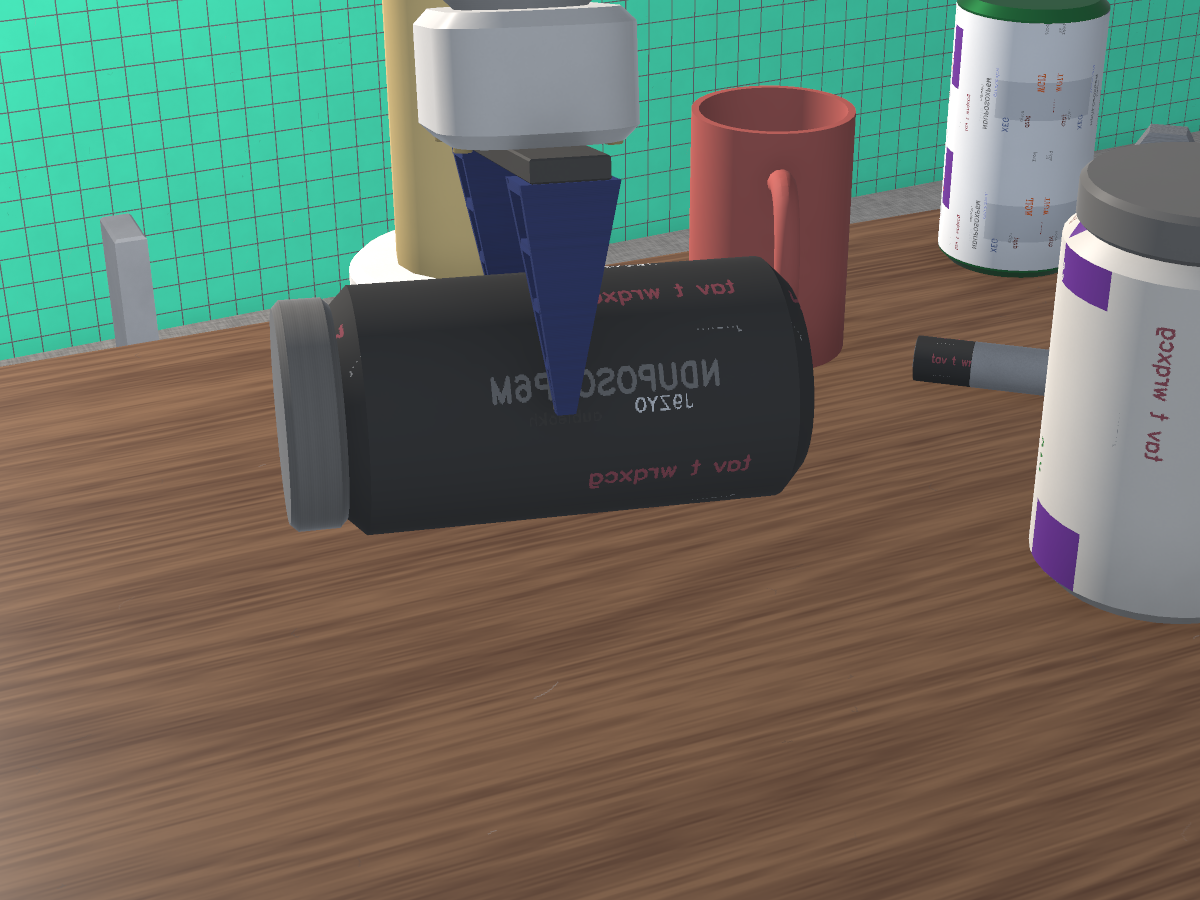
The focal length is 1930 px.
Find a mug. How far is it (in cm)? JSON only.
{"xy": [778, 193], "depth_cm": 72.4}
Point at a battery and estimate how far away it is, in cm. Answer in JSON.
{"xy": [980, 365], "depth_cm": 75.7}
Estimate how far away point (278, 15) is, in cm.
286.6
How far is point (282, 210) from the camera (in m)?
2.995
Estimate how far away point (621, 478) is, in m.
0.506
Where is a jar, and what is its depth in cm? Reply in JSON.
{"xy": [484, 422], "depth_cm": 48.9}
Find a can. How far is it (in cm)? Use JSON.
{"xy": [1019, 130], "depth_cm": 83.8}
